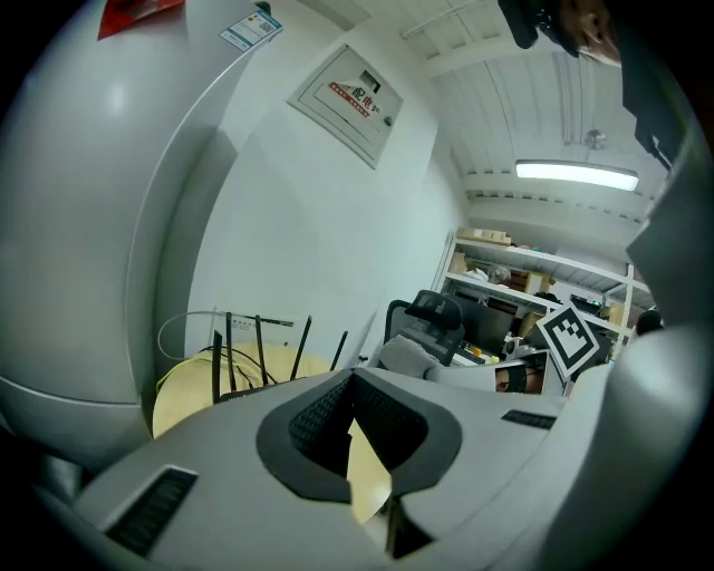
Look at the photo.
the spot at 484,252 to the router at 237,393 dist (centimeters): 251
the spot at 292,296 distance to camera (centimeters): 66
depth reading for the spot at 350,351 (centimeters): 98
